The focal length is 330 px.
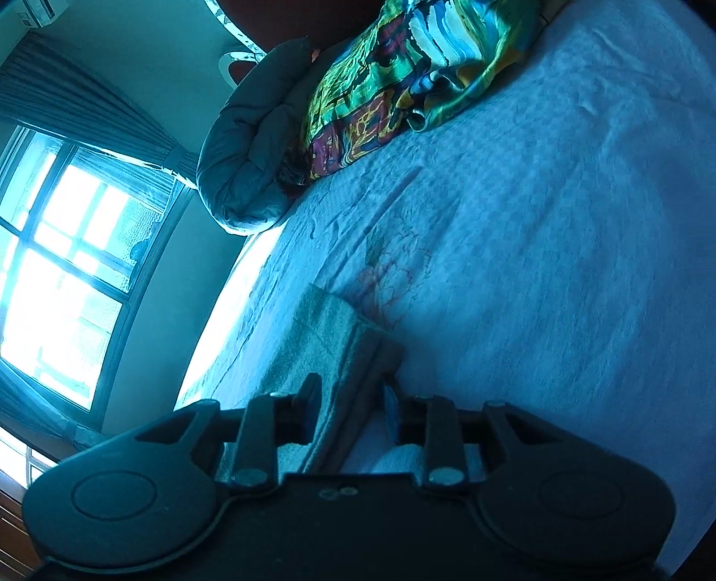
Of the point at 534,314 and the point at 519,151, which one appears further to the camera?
the point at 519,151

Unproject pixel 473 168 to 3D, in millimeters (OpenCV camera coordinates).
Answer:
(74, -82, 180)

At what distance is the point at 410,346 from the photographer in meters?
0.16

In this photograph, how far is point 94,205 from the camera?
1.64 meters

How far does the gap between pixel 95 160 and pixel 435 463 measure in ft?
7.61

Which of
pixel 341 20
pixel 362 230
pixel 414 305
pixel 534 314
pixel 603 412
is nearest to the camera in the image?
pixel 603 412

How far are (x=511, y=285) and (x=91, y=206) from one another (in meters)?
2.41

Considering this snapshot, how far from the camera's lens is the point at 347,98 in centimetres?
38.8

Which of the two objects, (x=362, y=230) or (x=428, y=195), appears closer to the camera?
(x=428, y=195)

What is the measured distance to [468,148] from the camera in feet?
0.64

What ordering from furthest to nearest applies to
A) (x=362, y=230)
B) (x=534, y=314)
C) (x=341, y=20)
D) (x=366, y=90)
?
(x=341, y=20), (x=366, y=90), (x=362, y=230), (x=534, y=314)

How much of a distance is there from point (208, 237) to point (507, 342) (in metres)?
1.77

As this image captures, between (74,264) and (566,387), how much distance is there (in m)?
2.15

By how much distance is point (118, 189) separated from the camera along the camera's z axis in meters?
1.72

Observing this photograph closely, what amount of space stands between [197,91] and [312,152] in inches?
53.71

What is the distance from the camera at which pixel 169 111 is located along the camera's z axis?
1.36 metres

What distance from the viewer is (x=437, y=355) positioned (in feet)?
0.47

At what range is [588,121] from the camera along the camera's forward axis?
10.8 cm

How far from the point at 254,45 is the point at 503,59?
103.7 cm

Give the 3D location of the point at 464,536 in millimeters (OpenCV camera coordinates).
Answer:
(18, 37, 42)

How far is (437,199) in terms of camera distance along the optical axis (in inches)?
7.94

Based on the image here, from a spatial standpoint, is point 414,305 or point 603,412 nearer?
point 603,412

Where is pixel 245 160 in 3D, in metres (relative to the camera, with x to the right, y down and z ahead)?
(-0.232, -0.317, 0.656)
